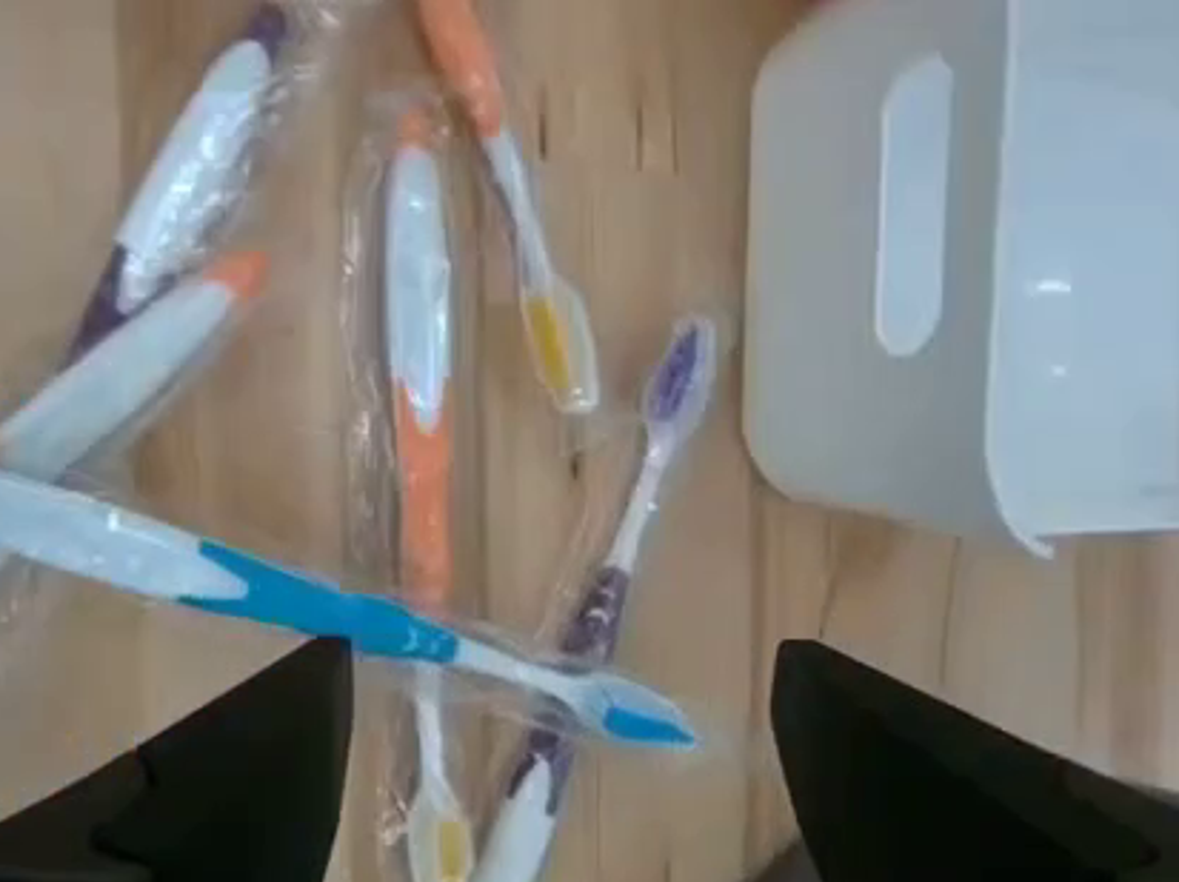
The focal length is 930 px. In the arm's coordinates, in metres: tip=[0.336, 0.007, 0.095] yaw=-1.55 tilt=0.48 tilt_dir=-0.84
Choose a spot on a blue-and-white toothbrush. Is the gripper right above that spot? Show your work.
Blue-and-white toothbrush: pixel (252, 583)
Spot straight below the gripper: (349, 577)
Offset right in the picture ≈ -0.025 m
Offset up in the picture ≈ 0.003 m
Picture right, in the arm's axes = (cos(yaw), sin(yaw)) = (cos(-1.55), sin(-1.55)) = (0.021, -1.000)
Picture up, in the arm's axes = (-sin(yaw), cos(yaw)) = (1.000, 0.021)
Move = offset right × picture right + offset up × picture up = -0.025 × (0.021, -1.000) + 0.003 × (1.000, 0.021) = (0.002, 0.025) m
Goal = tip + move = (0.336, 0.007) + (0.002, 0.025) = (0.338, 0.032) m
Distance to move = √(0.002² + 0.025²) = 0.025 m
Lined up (within 0.02 m)? 0.025 ≥ 0.02, so no
